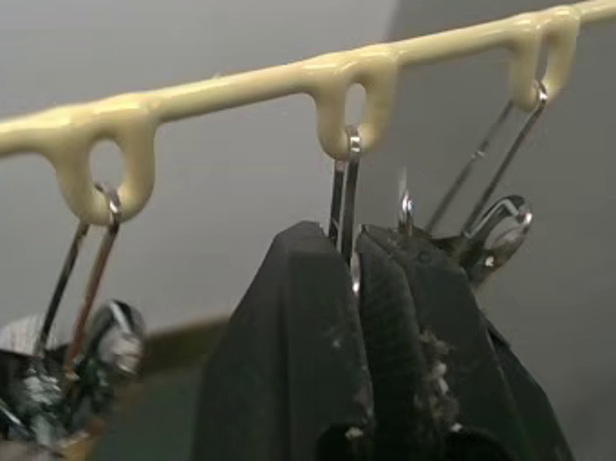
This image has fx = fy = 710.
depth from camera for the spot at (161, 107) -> Estimated at 0.102 m.
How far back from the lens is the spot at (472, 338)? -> The depth is 0.074 m.
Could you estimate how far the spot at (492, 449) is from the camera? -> Looks like 0.064 m.
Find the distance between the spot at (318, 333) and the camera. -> 0.071 m.
